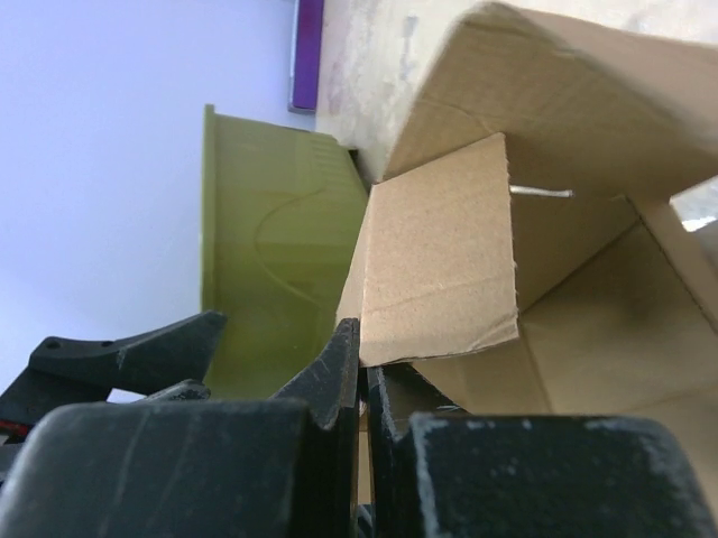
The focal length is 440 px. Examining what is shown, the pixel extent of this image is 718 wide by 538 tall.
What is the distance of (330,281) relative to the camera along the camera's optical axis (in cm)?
38.2

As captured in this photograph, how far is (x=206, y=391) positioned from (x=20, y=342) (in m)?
0.587

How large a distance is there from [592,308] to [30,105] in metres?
0.760

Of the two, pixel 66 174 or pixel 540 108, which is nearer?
pixel 540 108

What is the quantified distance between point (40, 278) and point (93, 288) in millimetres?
69

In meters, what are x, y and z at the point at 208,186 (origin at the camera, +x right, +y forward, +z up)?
(-0.124, 0.341, 0.069)

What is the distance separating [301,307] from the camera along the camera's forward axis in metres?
0.381

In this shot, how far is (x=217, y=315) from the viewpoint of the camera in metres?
0.268

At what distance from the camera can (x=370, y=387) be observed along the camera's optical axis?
90 millimetres

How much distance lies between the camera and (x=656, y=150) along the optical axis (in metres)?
0.117

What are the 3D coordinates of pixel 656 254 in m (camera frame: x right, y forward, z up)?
(0.110, 0.166, 0.008)

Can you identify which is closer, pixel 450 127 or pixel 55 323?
pixel 450 127

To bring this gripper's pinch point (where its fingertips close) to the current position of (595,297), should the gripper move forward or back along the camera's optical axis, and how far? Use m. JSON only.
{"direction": "forward", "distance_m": 0.042}

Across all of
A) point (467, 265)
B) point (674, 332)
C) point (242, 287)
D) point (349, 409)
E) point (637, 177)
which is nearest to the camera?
point (349, 409)

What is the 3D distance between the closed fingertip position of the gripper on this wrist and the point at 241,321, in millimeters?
241

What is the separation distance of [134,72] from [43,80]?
4.69 inches

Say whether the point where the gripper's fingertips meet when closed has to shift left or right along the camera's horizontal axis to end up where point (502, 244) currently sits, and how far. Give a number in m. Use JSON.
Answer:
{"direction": "right", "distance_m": 0.031}

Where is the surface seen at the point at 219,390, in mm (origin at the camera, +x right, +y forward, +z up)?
(-133, 393, -103)

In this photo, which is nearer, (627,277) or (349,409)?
(349,409)

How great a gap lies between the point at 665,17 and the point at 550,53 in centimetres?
12.4

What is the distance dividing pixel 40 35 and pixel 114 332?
17.19 inches

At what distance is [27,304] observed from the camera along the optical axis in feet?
2.050

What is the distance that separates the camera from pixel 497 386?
0.759 feet

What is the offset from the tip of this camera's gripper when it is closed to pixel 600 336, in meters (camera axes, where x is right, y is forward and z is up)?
(0.103, 0.041, -0.009)

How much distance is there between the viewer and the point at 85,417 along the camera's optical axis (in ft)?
0.110

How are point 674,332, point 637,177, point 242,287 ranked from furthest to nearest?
point 242,287, point 674,332, point 637,177

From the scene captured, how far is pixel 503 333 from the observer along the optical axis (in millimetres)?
90
